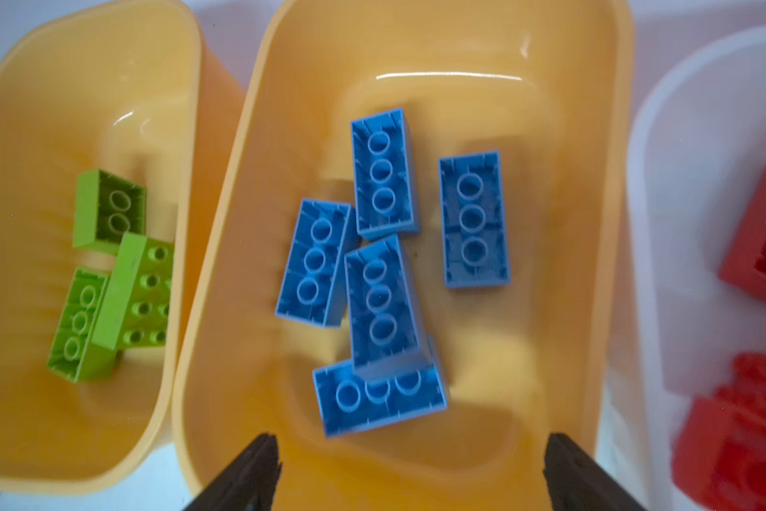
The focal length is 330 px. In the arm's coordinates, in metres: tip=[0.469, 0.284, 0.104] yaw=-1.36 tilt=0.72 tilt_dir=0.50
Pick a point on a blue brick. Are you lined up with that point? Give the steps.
Blue brick: pixel (314, 297)
Going straight down, the gripper lands at: (435, 410)
Offset right in the picture ~ -0.068 m
Offset up in the picture ~ 0.051 m
Picture right, in the arm's axes = (cos(yaw), sin(yaw)) = (cos(-1.36), sin(-1.36)) = (0.209, -0.978)
Picture up, in the arm's axes = (-sin(yaw), cos(yaw)) = (0.978, 0.209)
Move = offset right * picture right + offset up * picture up = -0.068 * (0.209, -0.978) + 0.051 * (0.978, 0.209) = (0.036, 0.077) m
Goal = tip + move = (0.469, 0.284) + (0.036, 0.077) = (0.505, 0.361) m
Distance to move = sqrt(0.036**2 + 0.077**2) = 0.085 m
Lined up (within 0.02 m)? 0.085 >= 0.02, so no
